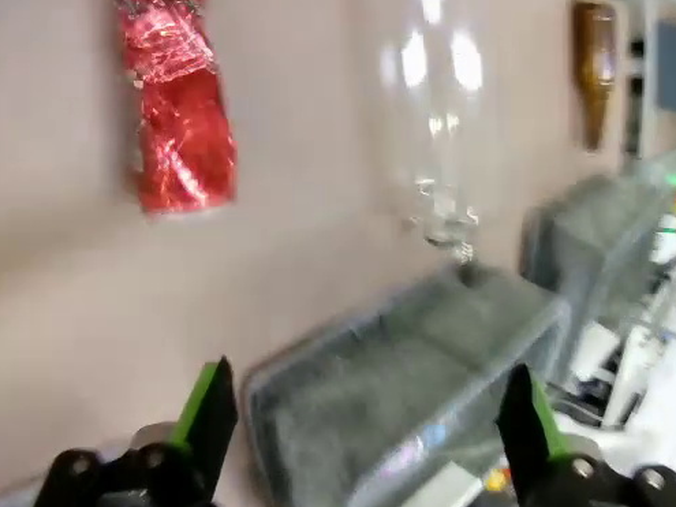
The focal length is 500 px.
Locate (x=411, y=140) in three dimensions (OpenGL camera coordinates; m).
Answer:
(0.059, 0.091, -0.386)

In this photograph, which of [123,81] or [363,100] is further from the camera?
[363,100]

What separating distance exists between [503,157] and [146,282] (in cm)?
36.4

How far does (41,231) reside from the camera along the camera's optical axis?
227mm

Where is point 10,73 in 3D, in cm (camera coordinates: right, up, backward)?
(-16.0, 8.8, -19.3)

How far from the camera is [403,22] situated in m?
0.346

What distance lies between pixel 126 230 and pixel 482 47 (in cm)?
34.1

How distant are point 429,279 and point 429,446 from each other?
215 mm

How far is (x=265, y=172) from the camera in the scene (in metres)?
0.309

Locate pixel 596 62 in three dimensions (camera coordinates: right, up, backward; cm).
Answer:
(31.4, 23.3, -51.5)

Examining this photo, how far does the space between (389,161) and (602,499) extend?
12.41 inches

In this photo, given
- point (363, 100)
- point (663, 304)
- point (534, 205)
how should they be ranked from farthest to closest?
point (663, 304) → point (534, 205) → point (363, 100)

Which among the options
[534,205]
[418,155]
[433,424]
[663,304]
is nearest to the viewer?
[433,424]

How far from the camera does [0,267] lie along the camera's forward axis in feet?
0.708

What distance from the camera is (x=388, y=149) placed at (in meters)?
0.372

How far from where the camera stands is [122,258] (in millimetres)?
262

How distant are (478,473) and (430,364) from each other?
23.8cm

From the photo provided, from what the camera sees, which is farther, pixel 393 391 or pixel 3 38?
pixel 393 391

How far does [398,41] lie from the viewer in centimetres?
34.7

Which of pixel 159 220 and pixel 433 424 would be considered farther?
pixel 433 424

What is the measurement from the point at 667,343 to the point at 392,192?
1753mm

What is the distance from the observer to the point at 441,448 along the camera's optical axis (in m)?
0.539

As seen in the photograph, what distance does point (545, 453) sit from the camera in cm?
10.5
